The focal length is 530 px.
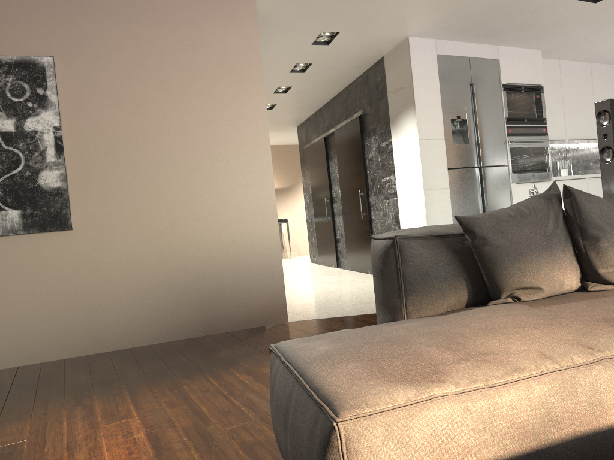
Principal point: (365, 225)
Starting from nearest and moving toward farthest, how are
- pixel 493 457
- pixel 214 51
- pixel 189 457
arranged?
pixel 493 457 < pixel 189 457 < pixel 214 51

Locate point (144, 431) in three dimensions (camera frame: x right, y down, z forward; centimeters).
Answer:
(-87, 81, 207)

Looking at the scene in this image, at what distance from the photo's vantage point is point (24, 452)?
6.48 feet

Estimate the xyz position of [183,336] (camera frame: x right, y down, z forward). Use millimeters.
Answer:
(-1307, 805, 3800)

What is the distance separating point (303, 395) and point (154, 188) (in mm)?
2923

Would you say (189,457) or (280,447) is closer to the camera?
(280,447)

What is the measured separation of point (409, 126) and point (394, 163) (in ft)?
1.82

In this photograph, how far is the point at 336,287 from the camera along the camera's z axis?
579 centimetres

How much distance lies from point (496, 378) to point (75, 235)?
332 cm

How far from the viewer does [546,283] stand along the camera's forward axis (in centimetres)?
175

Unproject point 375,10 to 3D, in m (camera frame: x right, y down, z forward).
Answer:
(0.09, -1.84, 4.52)

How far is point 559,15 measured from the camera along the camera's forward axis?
508 cm

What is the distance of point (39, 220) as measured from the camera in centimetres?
347

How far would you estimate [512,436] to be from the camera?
3.62ft

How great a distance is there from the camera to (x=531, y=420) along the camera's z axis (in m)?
1.12

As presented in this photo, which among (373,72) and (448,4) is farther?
(373,72)

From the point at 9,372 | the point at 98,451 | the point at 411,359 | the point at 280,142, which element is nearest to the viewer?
the point at 411,359

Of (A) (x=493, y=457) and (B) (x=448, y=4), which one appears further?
(B) (x=448, y=4)

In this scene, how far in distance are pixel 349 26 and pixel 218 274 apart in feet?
8.38

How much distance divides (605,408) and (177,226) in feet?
10.7

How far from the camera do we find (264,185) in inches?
158

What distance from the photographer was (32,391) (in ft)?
9.21

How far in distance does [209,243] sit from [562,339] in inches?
120
